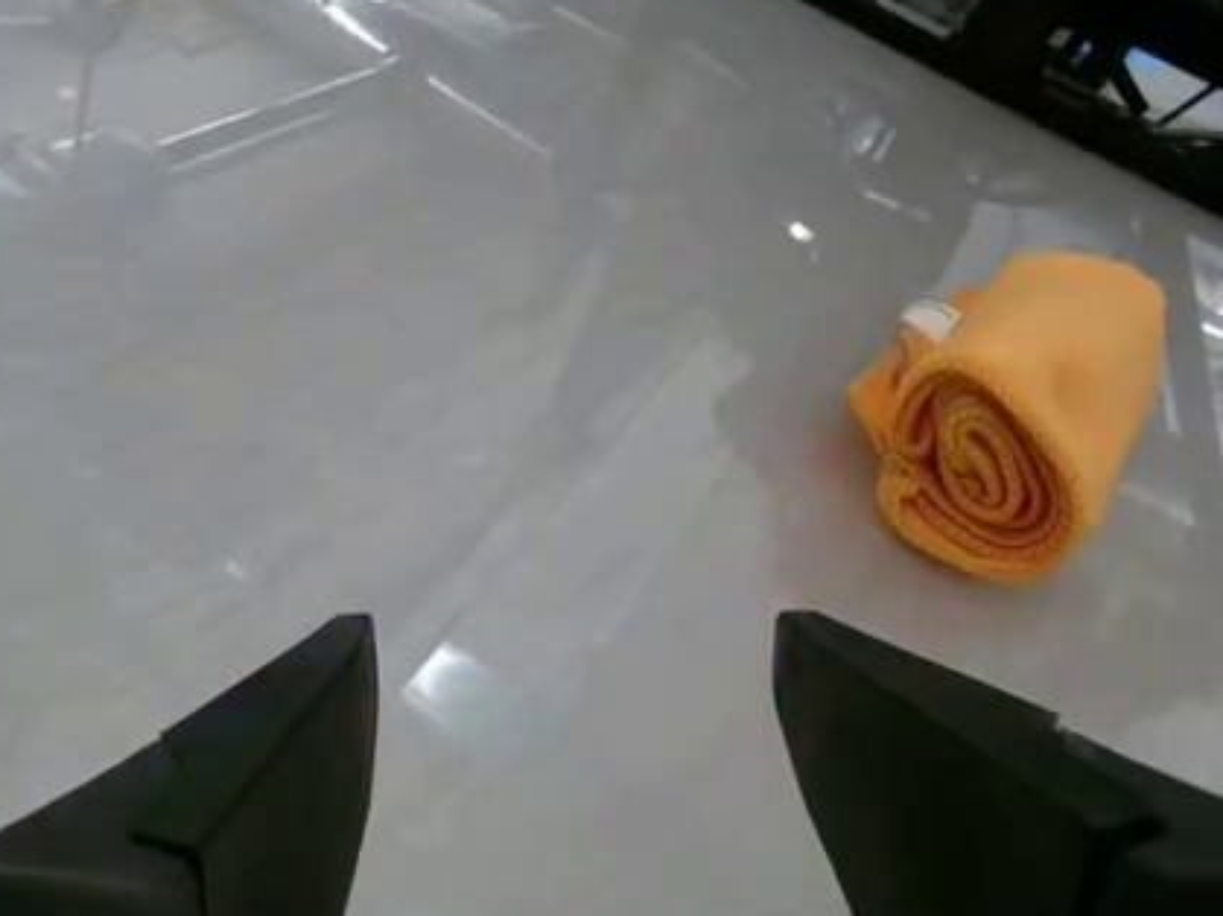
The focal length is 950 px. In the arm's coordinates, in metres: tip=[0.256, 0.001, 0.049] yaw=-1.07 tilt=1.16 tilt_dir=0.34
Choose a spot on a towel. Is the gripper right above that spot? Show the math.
Towel: at (1005, 392)
Where the gripper would land: (414, 876)
Offset right in the image ≈ 0.126 m
Offset up in the image ≈ 0.116 m
Image right, in the arm's axes = (cos(yaw), sin(yaw)) = (cos(-1.07), sin(-1.07)) = (0.480, -0.877)
Image up, in the arm's axes = (-sin(yaw), cos(yaw)) = (0.877, 0.480)
Move = offset right × image right + offset up × image up = 0.126 × (0.480, -0.877) + 0.116 × (0.877, 0.480) = (0.162, -0.055) m
New position = tip + move = (0.256, 0.001) + (0.162, -0.055) = (0.418, -0.054) m
Length of the move = √(0.162² + (-0.055)²) = 0.171 m
Lined up (within 0.02 m)? 0.171 ≥ 0.02, so no
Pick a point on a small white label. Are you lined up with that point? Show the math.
Small white label: at (926, 316)
Where the gripper would land: (414, 876)
Offset right in the image ≈ 0.126 m
Offset up in the image ≈ 0.159 m
Image right, in the arm's axes = (cos(yaw), sin(yaw)) = (cos(-1.07), sin(-1.07)) = (0.480, -0.877)
Image up, in the arm's axes = (-sin(yaw), cos(yaw)) = (0.877, 0.480)
Move = offset right × image right + offset up × image up = 0.126 × (0.480, -0.877) + 0.159 × (0.877, 0.480) = (0.200, -0.034) m
New position = tip + move = (0.256, 0.001) + (0.200, -0.034) = (0.456, -0.033) m
Length of the move = √(0.200² + (-0.034)²) = 0.203 m
Lined up (within 0.02 m)? 0.203 ≥ 0.02, so no
